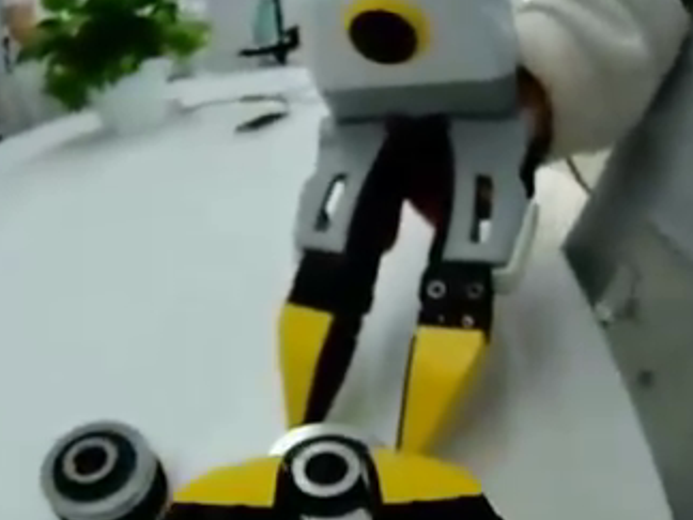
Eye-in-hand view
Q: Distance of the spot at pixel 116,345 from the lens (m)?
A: 0.205 m.
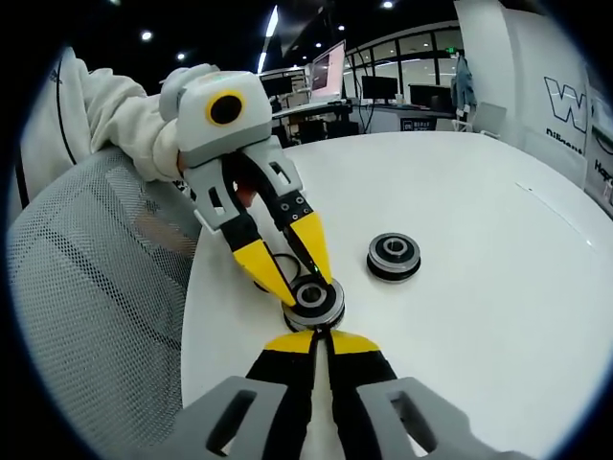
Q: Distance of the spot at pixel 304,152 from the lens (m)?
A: 0.468 m.
